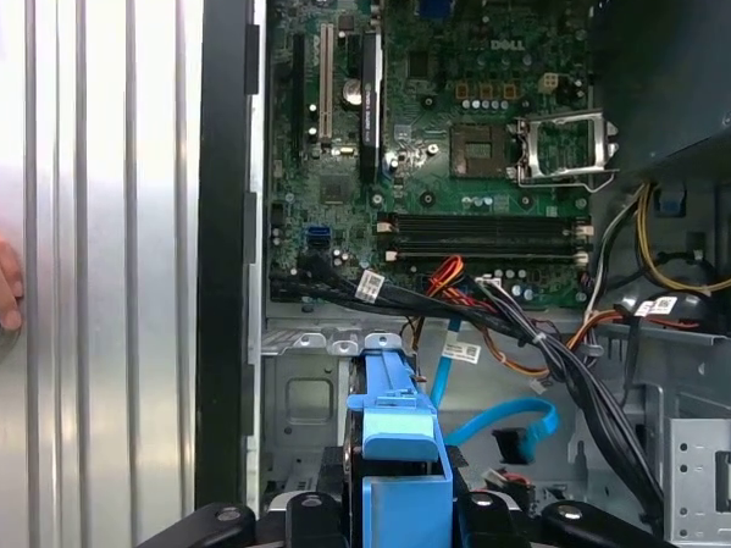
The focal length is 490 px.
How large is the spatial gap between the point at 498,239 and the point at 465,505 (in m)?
0.276

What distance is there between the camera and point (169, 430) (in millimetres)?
375

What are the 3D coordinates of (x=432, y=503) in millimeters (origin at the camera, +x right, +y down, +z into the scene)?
(15, 53, 110)

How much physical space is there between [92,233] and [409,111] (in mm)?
266

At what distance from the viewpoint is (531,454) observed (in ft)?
0.645

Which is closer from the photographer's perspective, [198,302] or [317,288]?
[198,302]

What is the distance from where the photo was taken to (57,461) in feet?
1.215

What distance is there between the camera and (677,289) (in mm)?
340

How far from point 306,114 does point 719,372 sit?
30.4 centimetres

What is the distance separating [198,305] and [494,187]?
251 mm

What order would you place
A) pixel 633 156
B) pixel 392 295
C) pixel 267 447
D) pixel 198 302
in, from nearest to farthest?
pixel 198 302
pixel 392 295
pixel 633 156
pixel 267 447

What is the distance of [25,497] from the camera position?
14.48 inches

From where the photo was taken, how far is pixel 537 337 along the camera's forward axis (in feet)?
0.991

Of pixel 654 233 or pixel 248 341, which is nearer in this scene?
pixel 248 341

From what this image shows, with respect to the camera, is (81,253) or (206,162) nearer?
(206,162)

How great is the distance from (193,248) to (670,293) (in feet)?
1.225

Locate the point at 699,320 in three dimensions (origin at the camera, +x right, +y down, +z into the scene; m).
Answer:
(0.251, 0.035, 0.364)

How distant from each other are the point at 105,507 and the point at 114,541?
28mm

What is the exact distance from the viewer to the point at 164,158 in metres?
0.381

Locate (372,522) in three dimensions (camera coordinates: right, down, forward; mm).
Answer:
(2, 57, 108)

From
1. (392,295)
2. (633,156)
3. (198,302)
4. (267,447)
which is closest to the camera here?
(198,302)

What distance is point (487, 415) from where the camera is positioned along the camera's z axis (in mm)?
274

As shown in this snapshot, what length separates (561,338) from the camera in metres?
0.375
